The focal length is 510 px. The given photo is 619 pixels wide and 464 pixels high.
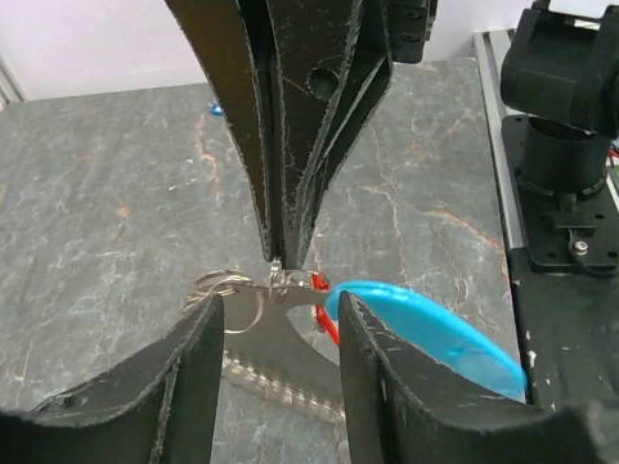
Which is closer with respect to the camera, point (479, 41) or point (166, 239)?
point (166, 239)

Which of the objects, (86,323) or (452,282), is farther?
(86,323)

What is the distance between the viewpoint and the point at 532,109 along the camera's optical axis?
1.185ft

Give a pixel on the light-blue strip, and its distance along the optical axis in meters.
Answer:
(421, 334), 0.193 meters

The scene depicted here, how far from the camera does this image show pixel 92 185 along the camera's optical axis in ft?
1.860

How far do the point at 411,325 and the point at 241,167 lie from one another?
382 mm

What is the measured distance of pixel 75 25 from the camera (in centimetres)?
72.1

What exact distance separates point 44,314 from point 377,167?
0.337 meters

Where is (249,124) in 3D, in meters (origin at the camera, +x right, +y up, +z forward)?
(-0.017, 0.031, 0.143)

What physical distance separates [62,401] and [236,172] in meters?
0.476

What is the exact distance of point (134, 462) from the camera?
60 millimetres

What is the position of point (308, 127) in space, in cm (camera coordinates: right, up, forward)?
(0.0, 2.8, 13.7)

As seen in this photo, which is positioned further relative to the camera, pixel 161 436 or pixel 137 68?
pixel 137 68

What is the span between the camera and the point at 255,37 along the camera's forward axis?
122mm

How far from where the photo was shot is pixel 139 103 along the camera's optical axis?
0.693 meters

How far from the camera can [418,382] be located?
87 mm

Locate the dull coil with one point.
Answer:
(268, 377)

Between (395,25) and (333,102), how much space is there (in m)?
0.039

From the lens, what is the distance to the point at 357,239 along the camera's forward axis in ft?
1.431
